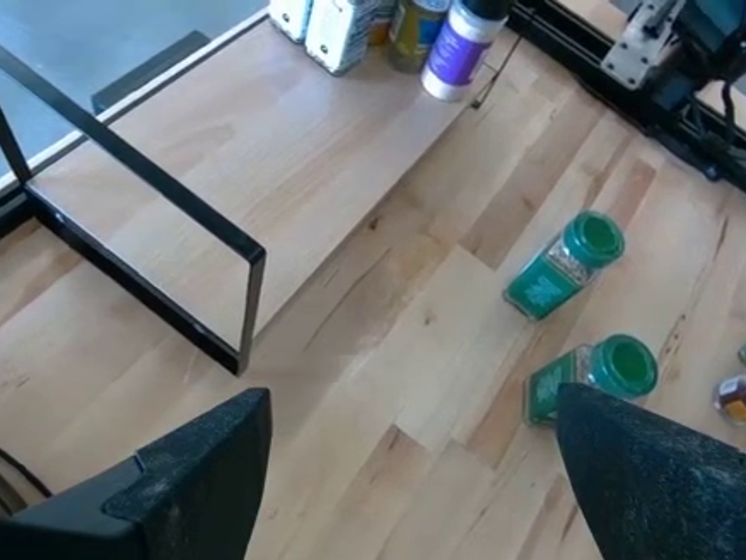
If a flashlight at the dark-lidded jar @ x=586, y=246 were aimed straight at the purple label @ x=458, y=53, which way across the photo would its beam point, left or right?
Left
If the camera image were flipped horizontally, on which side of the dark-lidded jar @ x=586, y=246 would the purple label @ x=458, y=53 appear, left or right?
Right
